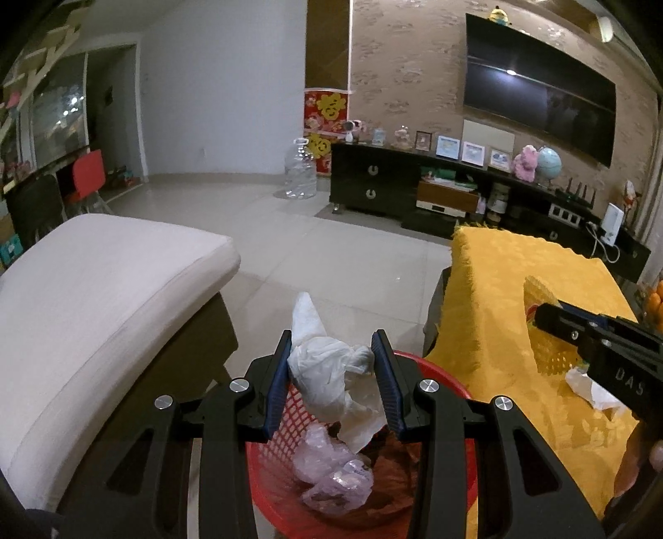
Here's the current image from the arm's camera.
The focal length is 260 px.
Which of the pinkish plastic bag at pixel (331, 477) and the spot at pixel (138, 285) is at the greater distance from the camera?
spot at pixel (138, 285)
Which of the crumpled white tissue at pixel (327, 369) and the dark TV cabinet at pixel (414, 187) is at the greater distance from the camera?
dark TV cabinet
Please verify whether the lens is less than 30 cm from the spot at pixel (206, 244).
No.
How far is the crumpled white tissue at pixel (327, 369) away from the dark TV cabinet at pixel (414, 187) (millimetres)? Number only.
1375
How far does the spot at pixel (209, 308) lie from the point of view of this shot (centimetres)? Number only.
42.9
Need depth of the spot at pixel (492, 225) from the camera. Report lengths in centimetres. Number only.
136.2
